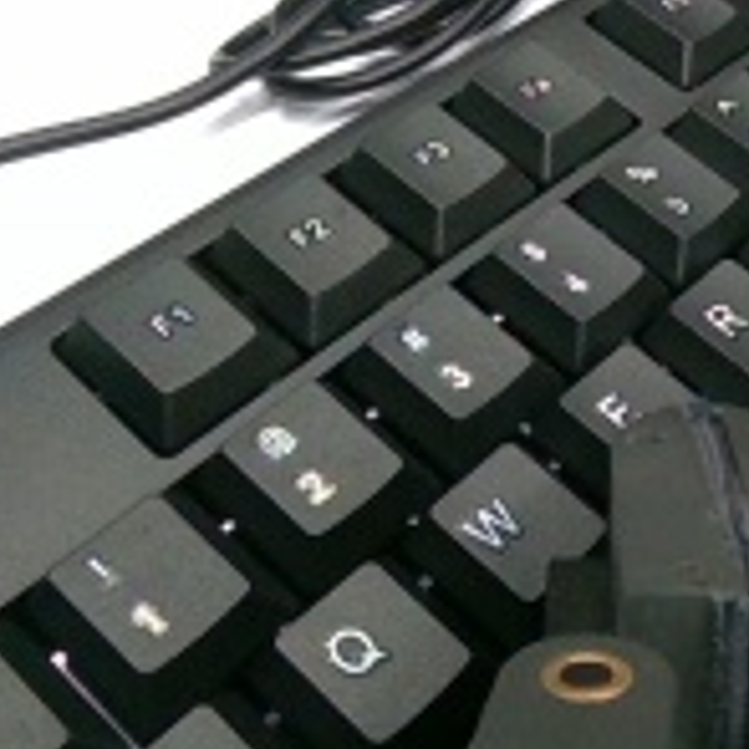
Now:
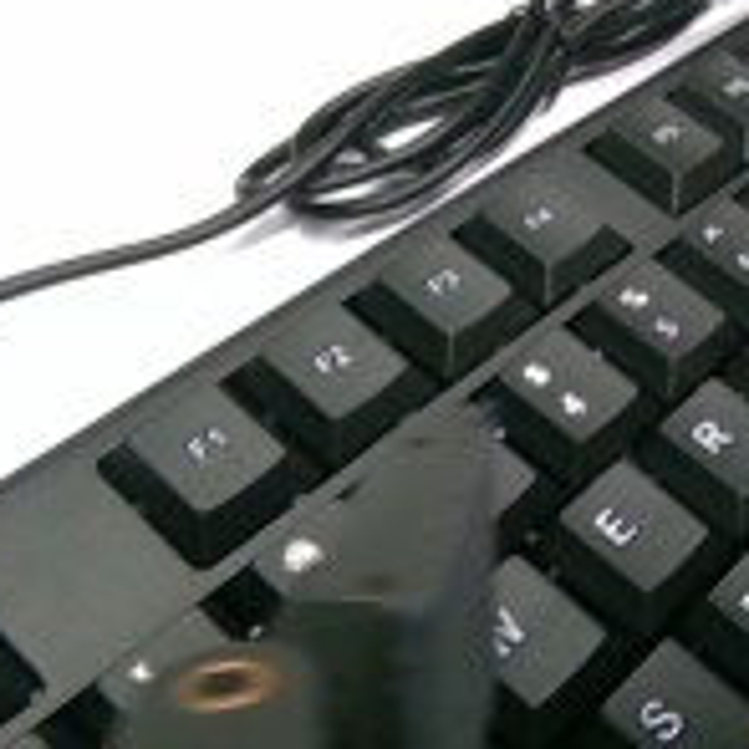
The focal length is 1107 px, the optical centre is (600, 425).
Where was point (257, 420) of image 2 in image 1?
[228, 298]
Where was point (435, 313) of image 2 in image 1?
[424, 185]
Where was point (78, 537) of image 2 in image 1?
[29, 421]
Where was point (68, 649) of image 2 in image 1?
[17, 540]
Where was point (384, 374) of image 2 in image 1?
[368, 249]
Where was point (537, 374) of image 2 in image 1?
[534, 252]
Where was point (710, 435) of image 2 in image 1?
[724, 318]
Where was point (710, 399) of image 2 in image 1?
[724, 281]
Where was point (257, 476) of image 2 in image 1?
[226, 356]
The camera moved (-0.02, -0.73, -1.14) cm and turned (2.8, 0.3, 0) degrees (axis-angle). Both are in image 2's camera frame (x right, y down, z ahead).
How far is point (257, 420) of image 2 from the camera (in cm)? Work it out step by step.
Same point in image 1: (228, 298)
Lens distortion: small
Corrected for the turn = (228, 298) rotated by (-2.8, -0.3, 0) degrees = (223, 352)
Shift in y = 352 - 420 = -68 px
Pixels from centre = 352 - 425 = -73 px
Depth = (focal length · move down - pixels from centre · move ahead) / shift = (1107 · (-0.73) - (-73) · (-1.14)) / (-68) = (-808.11 - 83.22) / (-68) = -891.33 / (-68) = 13.1 cm
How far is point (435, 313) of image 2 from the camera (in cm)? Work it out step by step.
Same point in image 1: (424, 185)
Lens distortion: small
Corrected for the turn = (424, 185) rotated by (-2.8, -0.3, 0) degrees = (420, 241)
Shift in y = 241 - 313 = -72 px
Pixels from centre = 241 - 425 = -184 px
Depth = (focal length · move down - pixels from centre · move ahead) / shift = (1107 · (-0.73) - (-184) · (-1.14)) / (-72) = (-808.11 - 209.76) / (-72) = -1017.87 / (-72) = 14.1 cm
